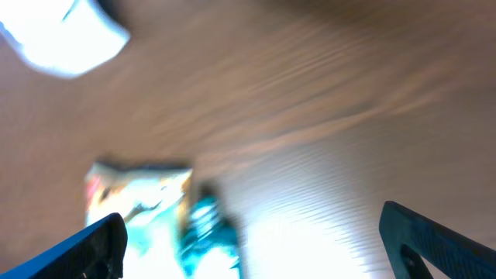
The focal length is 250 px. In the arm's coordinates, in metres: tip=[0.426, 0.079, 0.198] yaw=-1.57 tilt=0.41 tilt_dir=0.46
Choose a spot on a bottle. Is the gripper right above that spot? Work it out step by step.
Bottle: pixel (211, 260)
Spot straight below the gripper: (279, 156)
Gap right in the image ~ -0.074 m
Gap up in the image ~ -0.119 m
Image right, in the arm's axes = (cos(yaw), sin(yaw)) = (cos(-1.57), sin(-1.57)) = (0.001, -1.000)
Image up, in the arm's axes = (-sin(yaw), cos(yaw)) = (1.000, 0.001)
Move = gap right * image right + gap up * image up = -0.074 * (0.001, -1.000) + (-0.119) * (1.000, 0.001) = (-0.119, 0.074) m
New position = tip + move = (0.426, 0.079) + (-0.119, 0.074) = (0.307, 0.153) m
Length of the move = sqrt((-0.119)**2 + 0.074**2) = 0.140 m
Lined up (within 0.02 m)? 0.140 >= 0.02, so no
